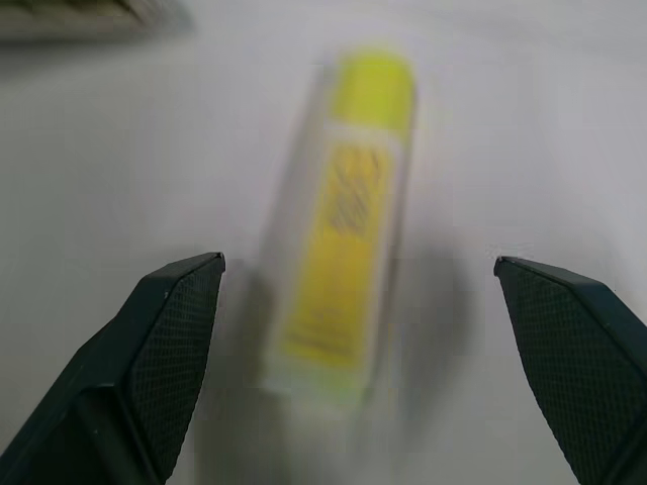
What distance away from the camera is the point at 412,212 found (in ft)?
0.386

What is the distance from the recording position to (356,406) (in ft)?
0.314

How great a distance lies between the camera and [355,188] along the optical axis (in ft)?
0.387

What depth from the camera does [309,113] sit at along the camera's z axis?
0.433ft

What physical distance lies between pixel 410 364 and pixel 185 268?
6.0 centimetres

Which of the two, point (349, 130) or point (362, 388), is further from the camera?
point (349, 130)

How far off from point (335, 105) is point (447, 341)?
0.081 metres

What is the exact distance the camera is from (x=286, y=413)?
93 millimetres

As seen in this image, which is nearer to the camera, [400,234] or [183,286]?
[183,286]

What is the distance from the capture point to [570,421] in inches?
2.80

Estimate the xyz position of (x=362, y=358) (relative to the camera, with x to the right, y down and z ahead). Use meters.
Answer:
(0.011, 0.029, 0.099)

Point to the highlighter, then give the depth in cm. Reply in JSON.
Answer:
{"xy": [348, 221], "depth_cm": 11.3}

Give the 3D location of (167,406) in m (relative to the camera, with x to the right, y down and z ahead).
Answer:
(-0.026, 0.028, 0.068)

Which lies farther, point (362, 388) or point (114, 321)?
point (362, 388)

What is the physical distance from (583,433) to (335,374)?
0.167ft

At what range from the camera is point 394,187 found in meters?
0.121

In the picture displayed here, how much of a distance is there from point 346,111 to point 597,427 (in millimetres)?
105

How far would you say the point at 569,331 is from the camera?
0.072 m
